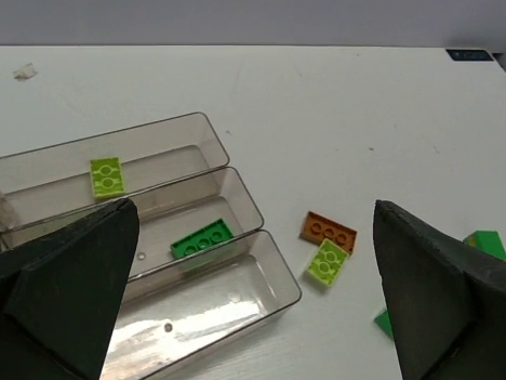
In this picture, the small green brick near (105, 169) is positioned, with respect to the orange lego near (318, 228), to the left.
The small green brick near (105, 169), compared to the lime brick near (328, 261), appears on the left side in the image.
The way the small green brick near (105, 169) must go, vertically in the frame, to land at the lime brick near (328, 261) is down.
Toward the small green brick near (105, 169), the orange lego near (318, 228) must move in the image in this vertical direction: up.
